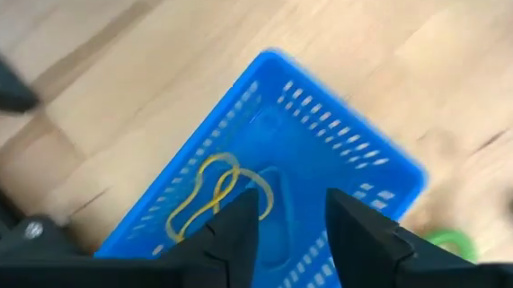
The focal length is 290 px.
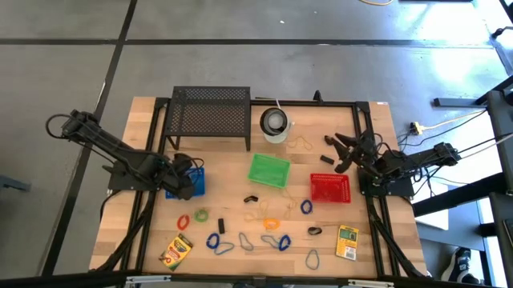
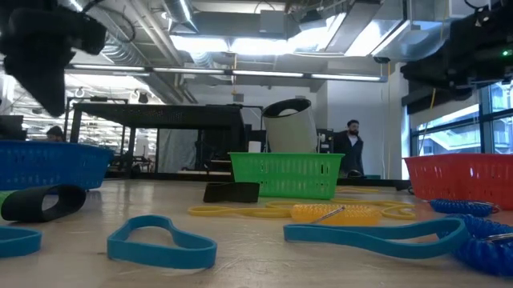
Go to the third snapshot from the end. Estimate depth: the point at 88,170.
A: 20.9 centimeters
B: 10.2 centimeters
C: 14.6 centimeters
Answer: A
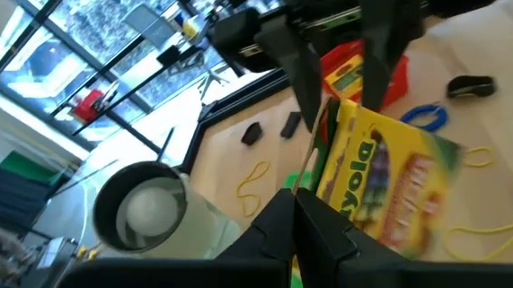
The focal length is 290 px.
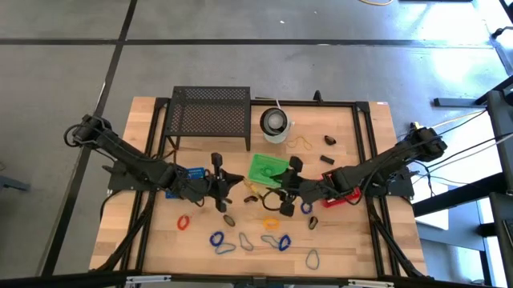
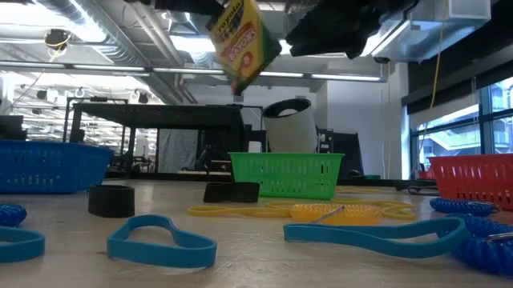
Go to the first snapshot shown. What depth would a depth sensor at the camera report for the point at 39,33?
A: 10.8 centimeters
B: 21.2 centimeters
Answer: B
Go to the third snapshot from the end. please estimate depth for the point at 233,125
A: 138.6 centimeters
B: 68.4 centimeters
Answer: B
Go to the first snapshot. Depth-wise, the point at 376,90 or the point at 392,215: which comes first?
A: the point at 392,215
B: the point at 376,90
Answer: A
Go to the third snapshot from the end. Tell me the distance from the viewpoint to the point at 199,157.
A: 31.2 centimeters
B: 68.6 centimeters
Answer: B
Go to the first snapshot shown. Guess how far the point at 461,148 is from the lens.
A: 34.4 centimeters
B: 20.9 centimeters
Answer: B
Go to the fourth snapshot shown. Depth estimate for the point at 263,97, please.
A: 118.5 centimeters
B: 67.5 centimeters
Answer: B
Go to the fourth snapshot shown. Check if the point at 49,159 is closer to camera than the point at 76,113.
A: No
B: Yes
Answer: A
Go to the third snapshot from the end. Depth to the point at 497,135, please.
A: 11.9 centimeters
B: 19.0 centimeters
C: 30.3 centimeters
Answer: C
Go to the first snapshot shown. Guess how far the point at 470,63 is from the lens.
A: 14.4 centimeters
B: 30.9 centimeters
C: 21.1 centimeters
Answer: C
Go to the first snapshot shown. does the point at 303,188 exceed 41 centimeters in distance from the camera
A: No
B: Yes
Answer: A
